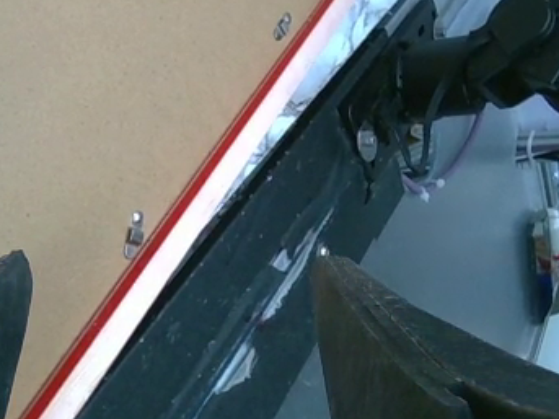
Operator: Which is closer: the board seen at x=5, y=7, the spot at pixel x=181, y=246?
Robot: the board seen at x=5, y=7
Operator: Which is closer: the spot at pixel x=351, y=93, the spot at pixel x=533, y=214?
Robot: the spot at pixel x=351, y=93
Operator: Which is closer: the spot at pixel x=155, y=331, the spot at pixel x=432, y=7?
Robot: the spot at pixel x=155, y=331
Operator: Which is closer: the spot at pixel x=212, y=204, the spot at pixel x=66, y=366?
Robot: the spot at pixel x=66, y=366
